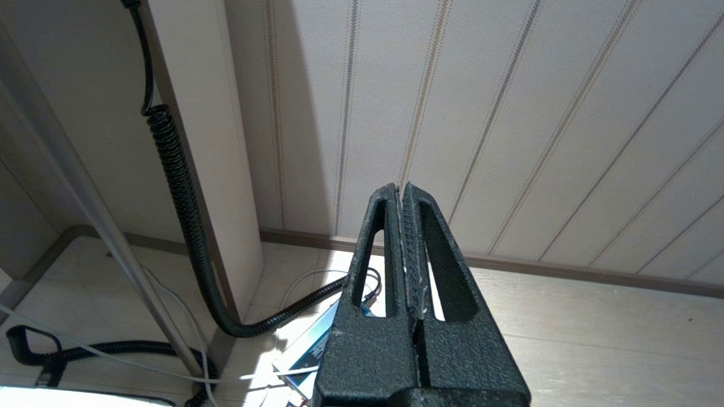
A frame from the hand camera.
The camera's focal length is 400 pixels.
Query: Can you estimate how far the surface at <660, 65> is from the surface at <353, 204>?
[A] 0.57 m
[B] 0.94 m
Result: [A] 0.57 m
Query: Let me know the depth of the surface at <269, 180>.
[A] 1.23 m
[B] 0.86 m
Result: [B] 0.86 m
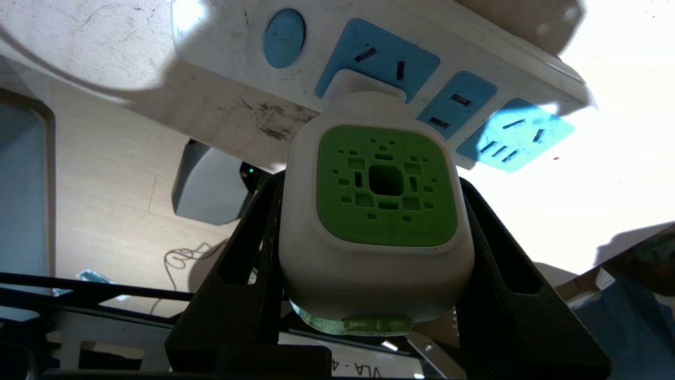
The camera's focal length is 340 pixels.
Query: Can you estimate how far the surface at <39, 121> is from the surface at <210, 134>?
[A] 1.17 m
[B] 2.36 m
[C] 0.58 m
Result: [A] 1.17 m
Query: Let me know the depth of the surface at <116, 241>.
[A] 2.54 m
[B] 1.38 m
[C] 0.75 m
[D] 4.66 m
Result: [B] 1.38 m
